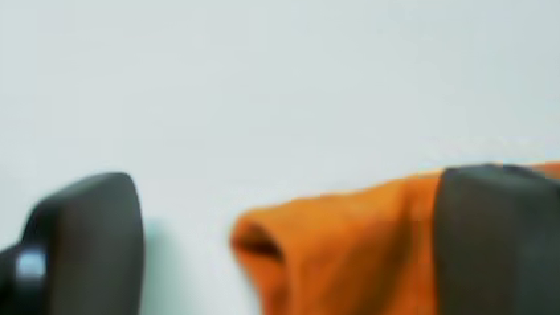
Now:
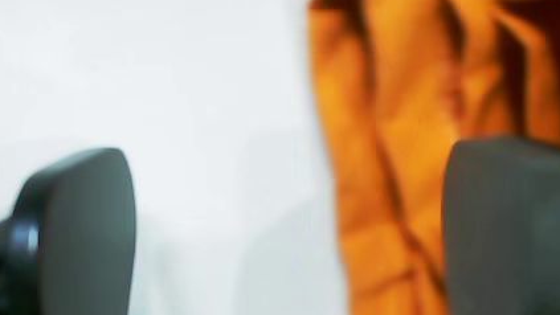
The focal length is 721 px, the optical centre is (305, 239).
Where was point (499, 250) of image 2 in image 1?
on the gripper
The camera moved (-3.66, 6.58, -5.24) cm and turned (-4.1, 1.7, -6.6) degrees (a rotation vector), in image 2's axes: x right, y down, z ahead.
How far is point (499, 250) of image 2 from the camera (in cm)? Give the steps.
Match in image 1: it moves with the camera, so can't triangulate
Depth by eye ≈ 9.0 cm
